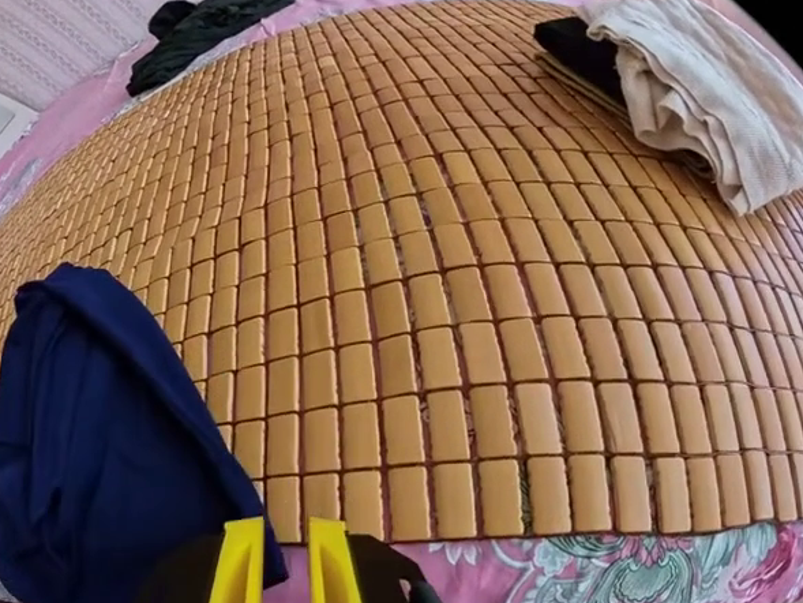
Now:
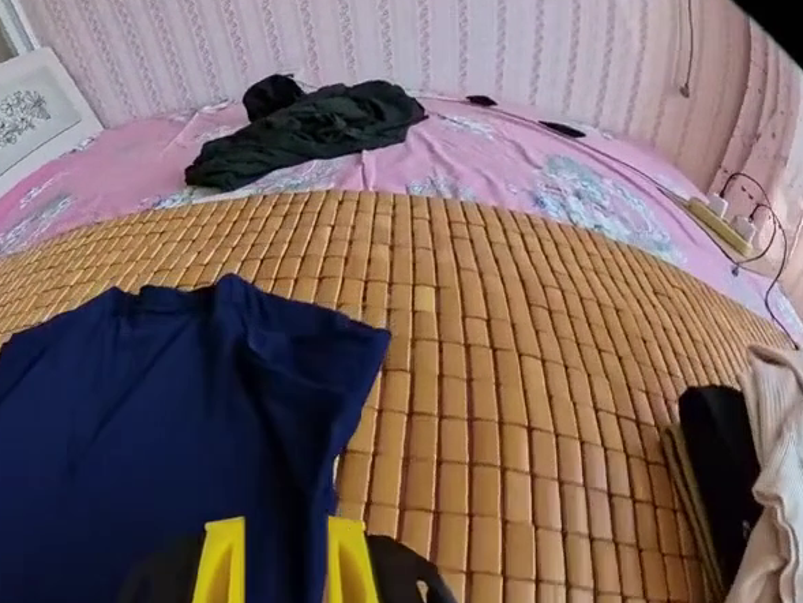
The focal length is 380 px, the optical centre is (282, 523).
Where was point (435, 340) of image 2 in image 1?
[337, 74]
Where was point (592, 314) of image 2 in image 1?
[463, 33]
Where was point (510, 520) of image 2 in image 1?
[418, 117]
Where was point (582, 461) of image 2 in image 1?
[469, 86]
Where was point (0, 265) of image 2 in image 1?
[3, 220]
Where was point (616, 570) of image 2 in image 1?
[522, 120]
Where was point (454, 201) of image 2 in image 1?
[341, 16]
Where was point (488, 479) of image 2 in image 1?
[395, 108]
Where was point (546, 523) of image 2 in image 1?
[447, 112]
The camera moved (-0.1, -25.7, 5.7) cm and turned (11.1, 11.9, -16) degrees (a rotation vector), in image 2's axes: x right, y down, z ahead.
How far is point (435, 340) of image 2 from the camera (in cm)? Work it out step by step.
In image 1: (337, 74)
Lens distortion: too large to triangulate
Depth by eye ≈ 28.7 cm
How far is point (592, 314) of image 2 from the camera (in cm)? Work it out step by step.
In image 1: (463, 33)
Lens distortion: too large to triangulate
Depth by eye ≈ 27.9 cm
